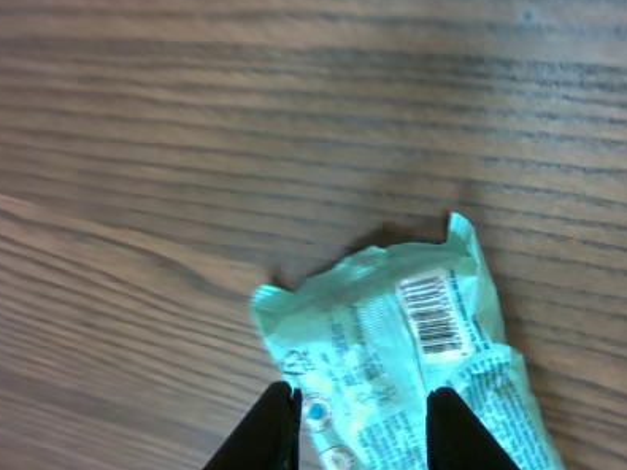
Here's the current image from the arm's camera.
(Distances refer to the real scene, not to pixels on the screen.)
d(the spot at <424, 362>, the spot at <116, 375>) = 12.6cm.
d(the spot at <554, 259>, the spot at <467, 143>) = 4.8cm.
d(the spot at <488, 32>, the spot at <618, 246>) = 8.1cm.
distance from camera to the spot at <432, 356> = 16.0cm.
deeper of the spot at <424, 362> and the spot at <116, 375> = The spot at <116, 375>.
